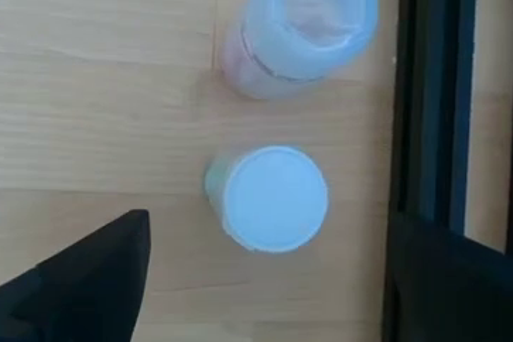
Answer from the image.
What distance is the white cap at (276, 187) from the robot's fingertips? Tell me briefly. Around 1.2 centimetres, I'd say.
